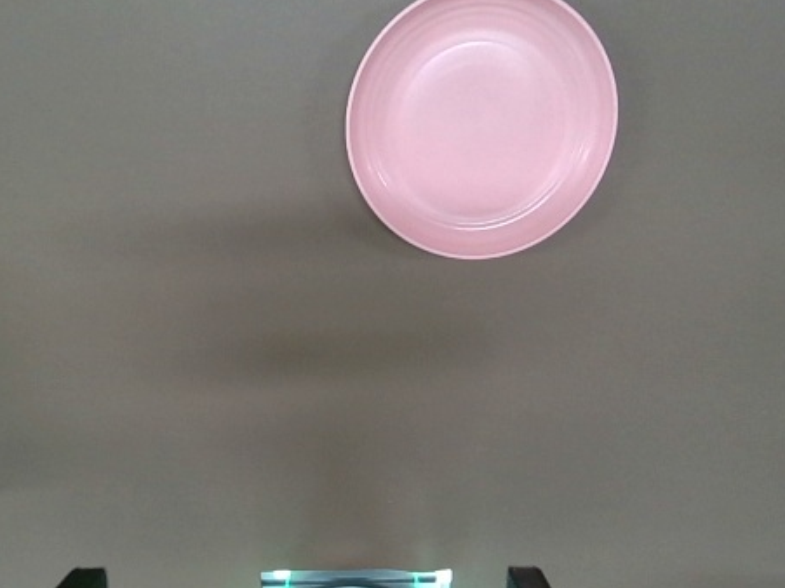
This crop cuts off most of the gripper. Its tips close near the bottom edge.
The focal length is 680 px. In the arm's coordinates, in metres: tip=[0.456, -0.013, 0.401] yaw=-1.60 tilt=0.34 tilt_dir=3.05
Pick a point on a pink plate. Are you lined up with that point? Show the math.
Pink plate: pixel (483, 94)
Where the gripper would land: (348, 191)
Gap right in the picture: about 0.102 m
Gap up in the picture: about 0.072 m
Picture right, in the arm's axes = (cos(yaw), sin(yaw)) = (cos(-1.60), sin(-1.60)) = (-0.029, -1.000)
Picture up, in the arm's axes = (-sin(yaw), cos(yaw)) = (1.000, -0.029)
Move = gap right * picture right + gap up * picture up = 0.102 * (-0.029, -1.000) + 0.072 * (1.000, -0.029) = (0.069, -0.104) m
New position = tip + move = (0.456, -0.013) + (0.069, -0.104) = (0.525, -0.117) m
Length of the move = sqrt(0.069^2 + (-0.104)^2) = 0.125 m
Lined up (within 0.02 m)? 0.125 >= 0.02, so no
